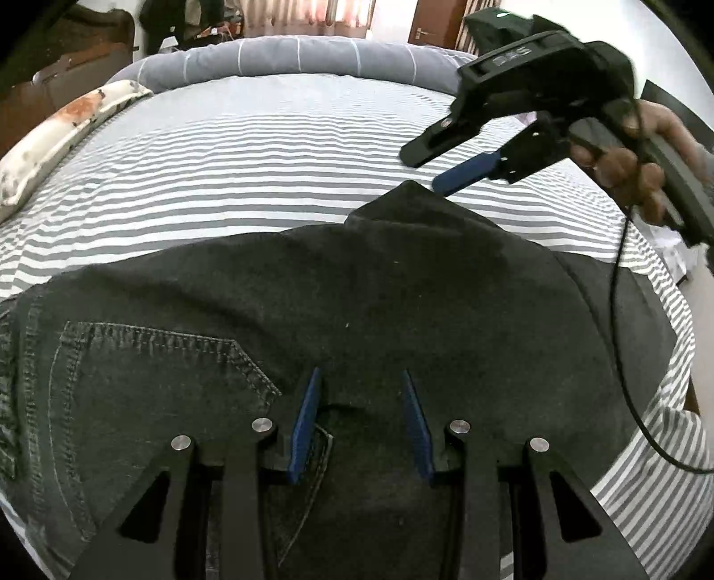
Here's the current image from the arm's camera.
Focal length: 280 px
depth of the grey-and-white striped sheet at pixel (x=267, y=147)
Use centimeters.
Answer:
approximately 24.1 centimeters
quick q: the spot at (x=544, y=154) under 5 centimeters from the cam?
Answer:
nope
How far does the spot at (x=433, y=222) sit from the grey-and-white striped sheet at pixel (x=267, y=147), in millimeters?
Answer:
approximately 193 millimeters
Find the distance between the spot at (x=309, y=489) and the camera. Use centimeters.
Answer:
approximately 8.8 centimeters
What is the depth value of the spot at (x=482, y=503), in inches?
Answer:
approximately 1.8 inches
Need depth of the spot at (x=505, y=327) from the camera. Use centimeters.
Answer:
approximately 15.0 centimeters
